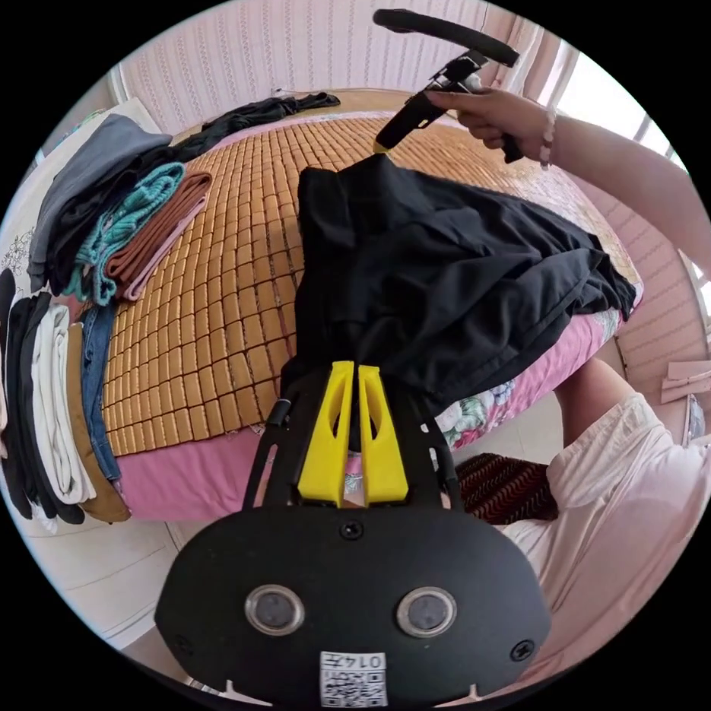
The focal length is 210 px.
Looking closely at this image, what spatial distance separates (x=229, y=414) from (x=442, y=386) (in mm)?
248

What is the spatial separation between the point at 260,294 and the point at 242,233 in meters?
0.15

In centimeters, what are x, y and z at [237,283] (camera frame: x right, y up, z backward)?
(-17.2, 10.6, -27.5)

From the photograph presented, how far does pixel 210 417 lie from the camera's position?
226mm

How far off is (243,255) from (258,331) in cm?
14.0

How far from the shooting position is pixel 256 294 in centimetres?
27.0

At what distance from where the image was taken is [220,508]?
0.21 m

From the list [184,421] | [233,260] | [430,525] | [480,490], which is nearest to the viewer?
[430,525]

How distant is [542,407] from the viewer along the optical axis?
2.676 feet

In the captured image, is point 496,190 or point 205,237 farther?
point 496,190

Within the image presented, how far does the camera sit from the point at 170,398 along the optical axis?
0.23 m

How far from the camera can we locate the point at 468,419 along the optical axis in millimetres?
244

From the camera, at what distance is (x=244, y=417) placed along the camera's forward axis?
225 mm

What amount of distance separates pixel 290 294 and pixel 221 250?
171 millimetres

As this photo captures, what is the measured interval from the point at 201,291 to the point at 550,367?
0.58 metres

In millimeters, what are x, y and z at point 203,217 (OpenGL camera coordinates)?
(-320, 292, -326)

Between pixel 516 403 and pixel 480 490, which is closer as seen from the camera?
pixel 516 403

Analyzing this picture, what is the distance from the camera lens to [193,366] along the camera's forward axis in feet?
0.79

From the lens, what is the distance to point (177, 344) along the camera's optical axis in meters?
0.25

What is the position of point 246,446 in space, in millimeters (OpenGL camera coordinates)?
(-129, -107, -221)

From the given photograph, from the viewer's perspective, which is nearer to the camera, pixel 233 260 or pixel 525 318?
pixel 525 318

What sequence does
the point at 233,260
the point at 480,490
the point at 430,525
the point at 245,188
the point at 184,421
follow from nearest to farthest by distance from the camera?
the point at 430,525 < the point at 184,421 < the point at 233,260 < the point at 245,188 < the point at 480,490

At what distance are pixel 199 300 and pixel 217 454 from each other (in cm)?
22.0
